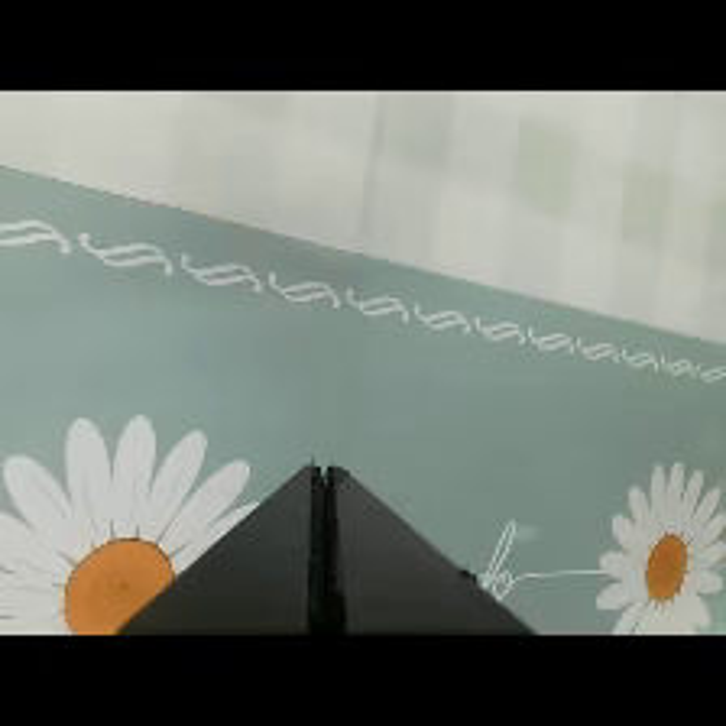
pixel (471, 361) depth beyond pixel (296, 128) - 6 cm
